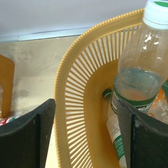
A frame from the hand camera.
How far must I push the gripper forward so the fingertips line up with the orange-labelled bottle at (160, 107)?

approx. 6.5 cm

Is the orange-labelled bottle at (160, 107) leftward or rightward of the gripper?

right

